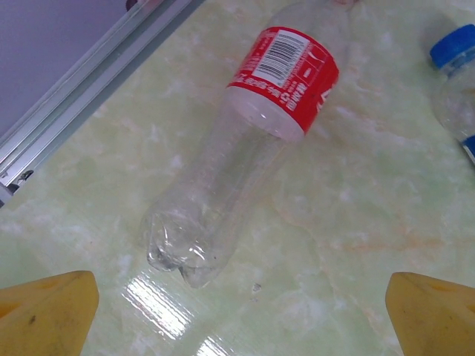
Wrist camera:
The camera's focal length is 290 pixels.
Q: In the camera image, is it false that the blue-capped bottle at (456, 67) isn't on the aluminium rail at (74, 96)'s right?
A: Yes
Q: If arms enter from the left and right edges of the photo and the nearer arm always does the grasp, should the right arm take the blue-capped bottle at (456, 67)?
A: Yes
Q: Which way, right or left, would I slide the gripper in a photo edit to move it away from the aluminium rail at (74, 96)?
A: Right
